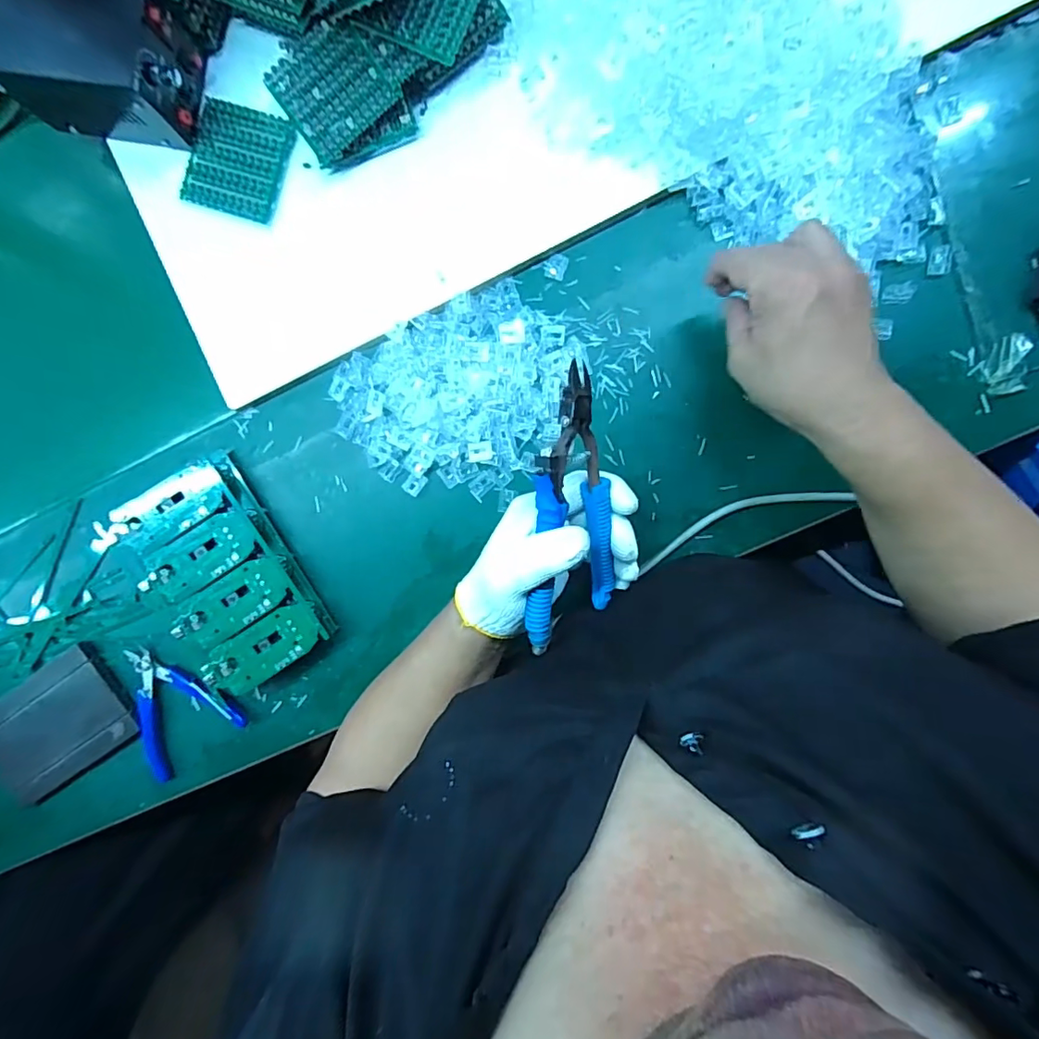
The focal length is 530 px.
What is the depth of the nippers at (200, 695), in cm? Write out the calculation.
Edge pixels: (123, 651), (245, 726)
True span ≈ 12.5 cm
Span in the image = √((245 − 123)² + (726 − 651)²) = 143 px
Depth = focal length × true span ÷ span in the image = 530 × 12.5 ÷ 143 = 46.3 cm
